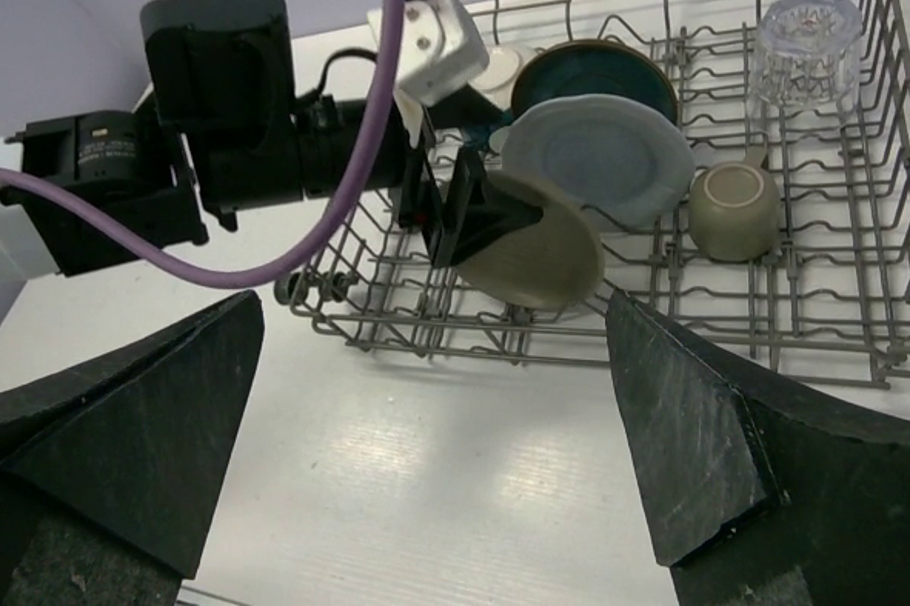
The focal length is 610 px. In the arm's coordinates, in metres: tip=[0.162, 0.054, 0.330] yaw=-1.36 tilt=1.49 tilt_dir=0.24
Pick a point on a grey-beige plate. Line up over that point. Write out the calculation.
Grey-beige plate: pixel (544, 266)
Where the gripper would land: (632, 523)
Gap right in the image ≈ -0.029 m
Gap up in the image ≈ 0.173 m
Image right, in the arm's axes = (cos(yaw), sin(yaw)) = (cos(-1.36), sin(-1.36)) = (0.209, -0.978)
Image up, in the arm's axes = (-sin(yaw), cos(yaw)) = (0.978, 0.209)
Move = gap right × image right + gap up × image up = -0.029 × (0.209, -0.978) + 0.173 × (0.978, 0.209) = (0.163, 0.065) m
Goal = tip + move = (0.162, 0.054) + (0.163, 0.065) = (0.325, 0.119) m
Length of the move = √(0.163² + 0.065²) = 0.175 m
Lined up to begin with (within 0.02 m)? 0.175 ≥ 0.02, so no
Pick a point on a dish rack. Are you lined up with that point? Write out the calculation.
Dish rack: pixel (832, 309)
Where the gripper would land: (632, 523)
Gap right in the image ≈ 0.159 m
Gap up in the image ≈ 0.128 m
Image right, in the arm's axes = (cos(yaw), sin(yaw)) = (cos(-1.36), sin(-1.36)) = (0.209, -0.978)
Image up, in the arm's axes = (-sin(yaw), cos(yaw)) = (0.978, 0.209)
Move = gap right × image right + gap up × image up = 0.159 × (0.209, -0.978) + 0.128 × (0.978, 0.209) = (0.158, -0.129) m
Goal = tip + move = (0.162, 0.054) + (0.158, -0.129) = (0.320, -0.075) m
Length of the move = √(0.158² + (-0.129)²) = 0.204 m
Lined up (within 0.02 m)? 0.204 ≥ 0.02, so no
